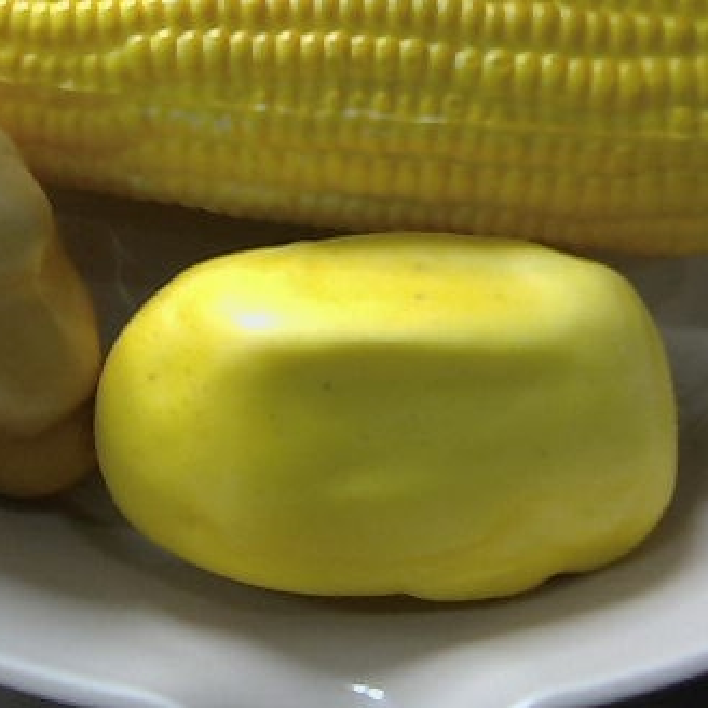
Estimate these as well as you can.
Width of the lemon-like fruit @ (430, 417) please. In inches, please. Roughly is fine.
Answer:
2 inches
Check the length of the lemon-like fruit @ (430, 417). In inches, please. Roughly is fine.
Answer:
3 inches
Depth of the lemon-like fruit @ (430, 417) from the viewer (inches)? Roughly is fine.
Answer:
6 inches
